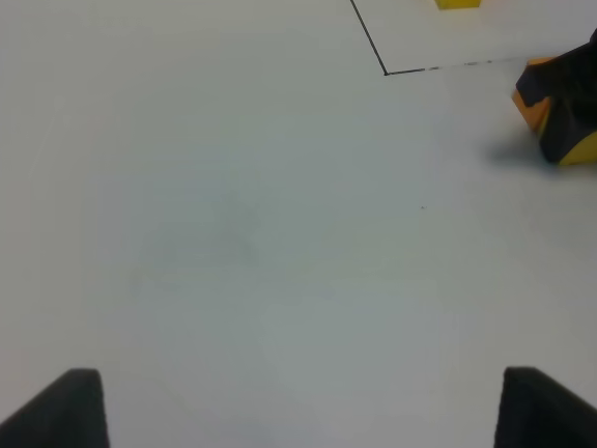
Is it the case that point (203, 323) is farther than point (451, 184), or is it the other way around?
point (451, 184)

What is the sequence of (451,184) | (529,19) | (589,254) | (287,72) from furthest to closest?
(529,19), (287,72), (451,184), (589,254)

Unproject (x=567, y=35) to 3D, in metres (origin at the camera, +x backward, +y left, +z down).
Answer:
(-0.563, -0.235, -0.165)

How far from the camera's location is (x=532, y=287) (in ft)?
1.346

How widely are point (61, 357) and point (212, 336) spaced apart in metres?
0.090

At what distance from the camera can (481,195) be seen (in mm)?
455

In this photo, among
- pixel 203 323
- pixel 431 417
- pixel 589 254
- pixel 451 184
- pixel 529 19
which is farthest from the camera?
pixel 529 19

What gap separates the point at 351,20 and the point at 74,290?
342mm

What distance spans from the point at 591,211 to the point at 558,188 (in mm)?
27

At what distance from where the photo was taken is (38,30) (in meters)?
0.559

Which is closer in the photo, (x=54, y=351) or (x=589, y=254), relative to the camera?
(x=54, y=351)

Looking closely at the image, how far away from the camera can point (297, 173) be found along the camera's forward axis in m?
0.465

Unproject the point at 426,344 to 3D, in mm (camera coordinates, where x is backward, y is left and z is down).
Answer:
(-385, -78, 73)

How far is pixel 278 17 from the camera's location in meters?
0.575

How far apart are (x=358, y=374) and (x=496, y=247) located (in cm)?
13.5

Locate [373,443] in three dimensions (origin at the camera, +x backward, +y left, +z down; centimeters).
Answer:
(-34.9, -4.1, 12.1)

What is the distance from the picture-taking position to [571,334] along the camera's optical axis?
0.391 metres

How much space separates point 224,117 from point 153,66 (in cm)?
8.7

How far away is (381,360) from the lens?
1.241 ft

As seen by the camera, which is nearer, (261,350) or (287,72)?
(261,350)

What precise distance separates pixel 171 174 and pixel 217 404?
7.07 inches

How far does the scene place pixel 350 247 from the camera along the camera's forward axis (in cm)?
42.7

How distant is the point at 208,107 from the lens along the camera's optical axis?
0.505 metres
